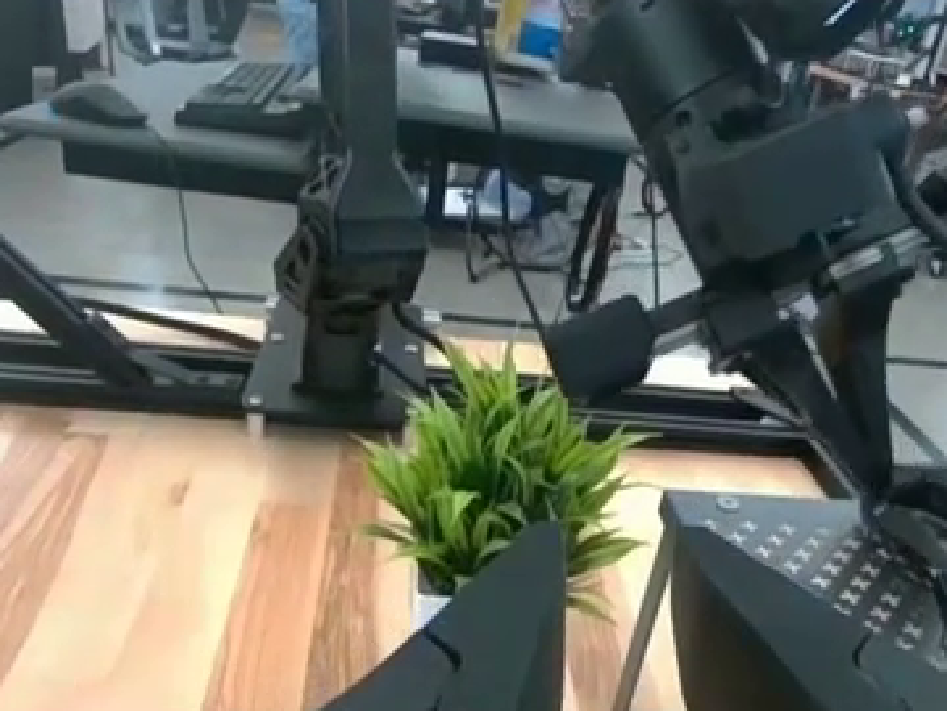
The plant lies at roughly 357 mm from the camera.
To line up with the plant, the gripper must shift left.
